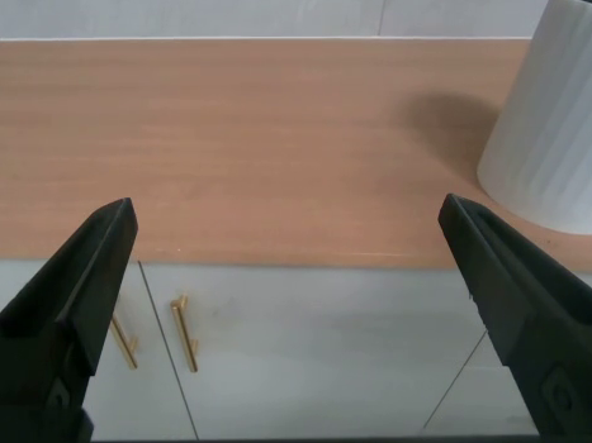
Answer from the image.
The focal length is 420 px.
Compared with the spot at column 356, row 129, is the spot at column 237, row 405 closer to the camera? No
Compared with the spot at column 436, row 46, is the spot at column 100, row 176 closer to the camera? Yes
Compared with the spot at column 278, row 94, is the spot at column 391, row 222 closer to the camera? Yes
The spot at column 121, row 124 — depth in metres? About 0.560 m
